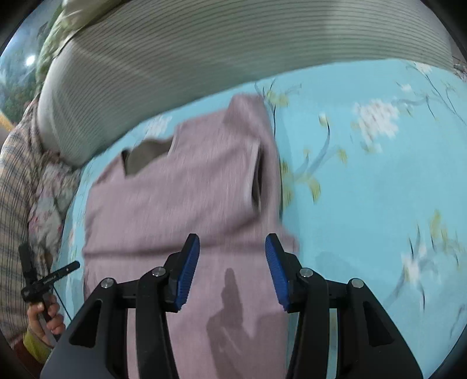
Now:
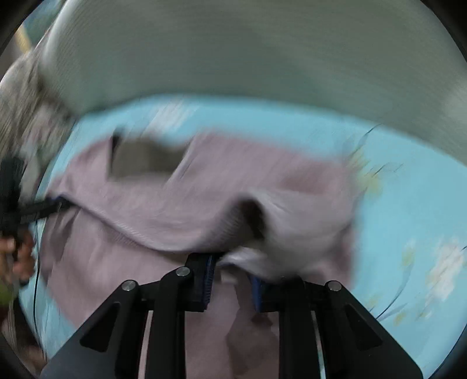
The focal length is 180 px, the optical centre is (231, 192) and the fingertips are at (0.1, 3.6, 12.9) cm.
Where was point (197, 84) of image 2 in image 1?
[166, 103]
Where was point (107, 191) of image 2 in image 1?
[128, 186]
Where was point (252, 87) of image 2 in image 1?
[197, 91]
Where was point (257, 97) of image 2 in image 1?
[203, 96]
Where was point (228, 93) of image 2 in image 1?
[186, 101]
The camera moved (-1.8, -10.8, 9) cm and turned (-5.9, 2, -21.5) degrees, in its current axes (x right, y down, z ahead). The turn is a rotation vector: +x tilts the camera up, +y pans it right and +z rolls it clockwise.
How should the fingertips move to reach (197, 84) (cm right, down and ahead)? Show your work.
Same point in image 1: (166, 103)
Lens distortion: too large to triangulate
Depth ≈ 19.2 cm
Right of the camera ≈ -4.3 cm
Down from the camera ≈ -13.4 cm
Offset = (right, down, depth) - fingertips = (-4.3, -13.4, 19.2) - (0.1, 3.6, 12.9) = (-4.4, -17.0, 6.3) cm
If I closed now, would that point be between the fingertips? no
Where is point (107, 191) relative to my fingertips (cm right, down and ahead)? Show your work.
Same point in image 1: (128, 186)
Lens distortion: too large to triangulate
Depth ≈ 17.2 cm
Right of the camera ≈ -14.4 cm
Down from the camera ≈ -0.1 cm
Offset = (right, down, depth) - fingertips = (-14.4, -0.1, 17.2) - (0.1, 3.6, 12.9) = (-14.5, -3.7, 4.3) cm
If I closed now, would that point be between the fingertips? no
